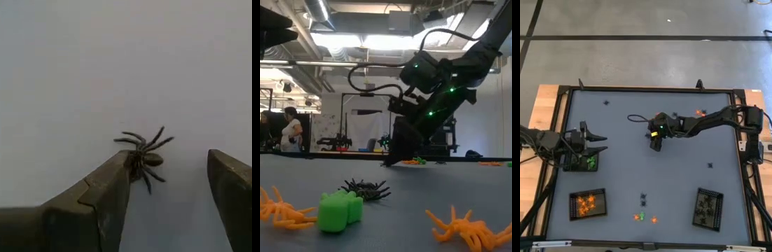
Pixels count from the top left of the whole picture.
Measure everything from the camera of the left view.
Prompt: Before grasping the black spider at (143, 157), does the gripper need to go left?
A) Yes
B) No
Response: A) Yes

